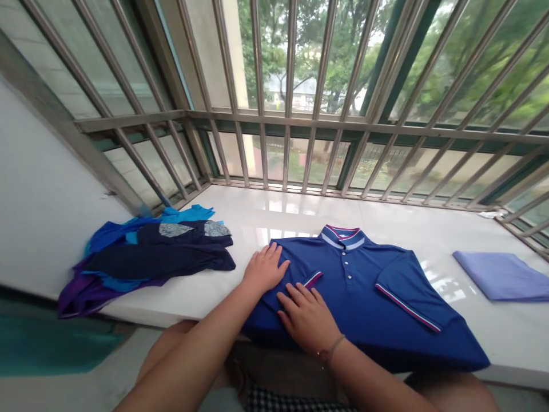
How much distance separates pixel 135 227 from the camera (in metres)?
0.59

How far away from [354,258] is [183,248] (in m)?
0.53

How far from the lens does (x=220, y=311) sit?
39.0 centimetres

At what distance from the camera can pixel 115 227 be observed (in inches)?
22.86

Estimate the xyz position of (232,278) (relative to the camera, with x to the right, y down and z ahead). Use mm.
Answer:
(-111, 265, 524)

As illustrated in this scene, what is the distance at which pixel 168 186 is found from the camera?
0.80 metres

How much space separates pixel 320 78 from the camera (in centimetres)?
50.3

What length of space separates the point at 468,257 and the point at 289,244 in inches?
23.10

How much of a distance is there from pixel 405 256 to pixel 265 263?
18.19 inches

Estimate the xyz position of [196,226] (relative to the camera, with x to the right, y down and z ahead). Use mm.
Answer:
(-262, 92, 656)

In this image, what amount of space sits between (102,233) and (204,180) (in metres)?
0.53

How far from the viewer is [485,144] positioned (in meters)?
0.55

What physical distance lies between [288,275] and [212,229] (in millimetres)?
340

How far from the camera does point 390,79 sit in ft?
1.55

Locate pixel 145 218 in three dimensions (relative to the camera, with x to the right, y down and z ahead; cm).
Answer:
(-42.5, 5.2, 65.9)

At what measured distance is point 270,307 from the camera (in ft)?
1.53

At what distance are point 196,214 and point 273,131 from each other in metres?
0.55

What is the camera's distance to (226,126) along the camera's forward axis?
827 millimetres
